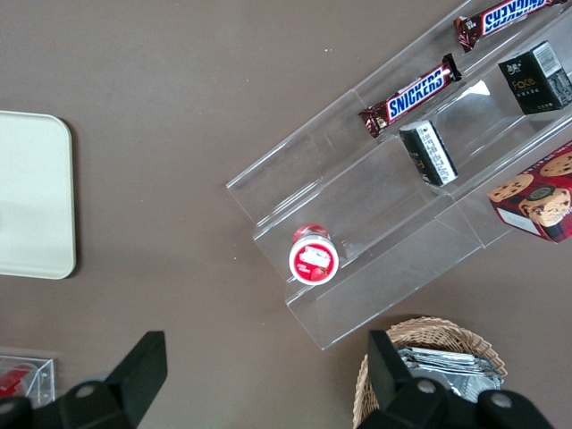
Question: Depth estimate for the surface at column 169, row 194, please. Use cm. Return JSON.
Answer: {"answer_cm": 54.7}

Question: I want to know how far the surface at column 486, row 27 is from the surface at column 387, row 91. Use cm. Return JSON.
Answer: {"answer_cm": 14.1}

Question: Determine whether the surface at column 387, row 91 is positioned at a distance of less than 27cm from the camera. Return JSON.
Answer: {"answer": false}

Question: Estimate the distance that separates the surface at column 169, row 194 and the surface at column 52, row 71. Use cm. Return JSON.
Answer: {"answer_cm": 25.1}

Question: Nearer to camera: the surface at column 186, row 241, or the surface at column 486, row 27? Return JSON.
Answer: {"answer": "surface at column 486, row 27"}

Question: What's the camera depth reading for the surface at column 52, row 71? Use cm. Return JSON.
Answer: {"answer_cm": 51.5}

